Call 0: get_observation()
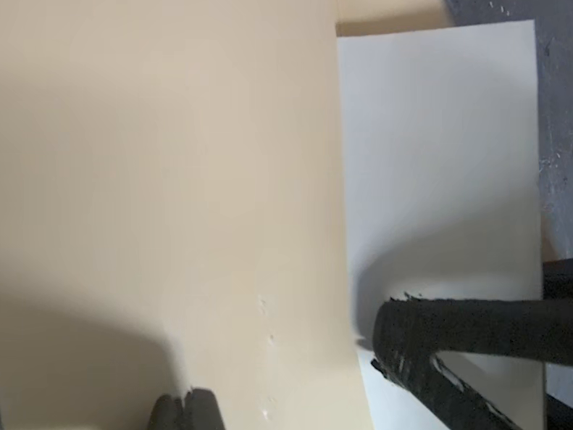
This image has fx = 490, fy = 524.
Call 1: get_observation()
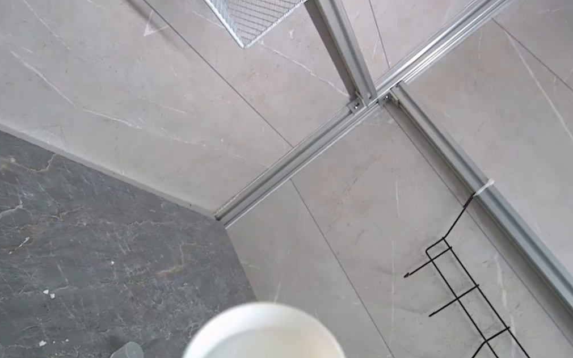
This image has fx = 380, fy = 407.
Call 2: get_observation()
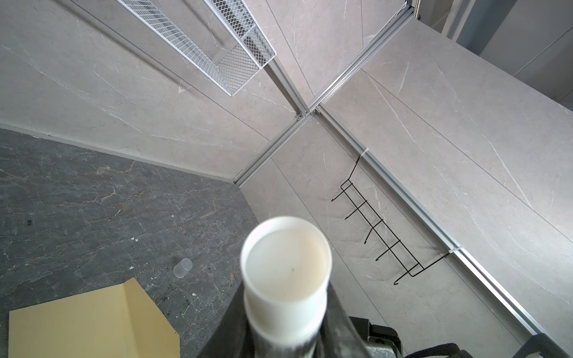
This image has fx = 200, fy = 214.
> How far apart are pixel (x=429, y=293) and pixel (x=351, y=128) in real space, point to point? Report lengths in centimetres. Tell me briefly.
Straight-line distance, pixel (x=429, y=293) to pixel (x=351, y=128): 55.6 cm.
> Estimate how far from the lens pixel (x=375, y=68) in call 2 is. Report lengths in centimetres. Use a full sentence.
Relative to the camera, pixel (x=375, y=68) in call 2 sits at a depth of 78.5 cm.
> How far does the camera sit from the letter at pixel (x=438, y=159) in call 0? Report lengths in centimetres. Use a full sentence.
From the lens, the letter at pixel (x=438, y=159) in call 0 is about 14.4 cm away.
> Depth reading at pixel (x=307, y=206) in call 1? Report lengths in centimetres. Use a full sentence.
Relative to the camera, pixel (x=307, y=206) in call 1 sits at a depth of 85.9 cm.
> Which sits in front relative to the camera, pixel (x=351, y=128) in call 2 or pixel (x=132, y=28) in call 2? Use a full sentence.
Depth-wise, of pixel (x=351, y=128) in call 2 and pixel (x=132, y=28) in call 2, the nearer is pixel (x=132, y=28) in call 2.
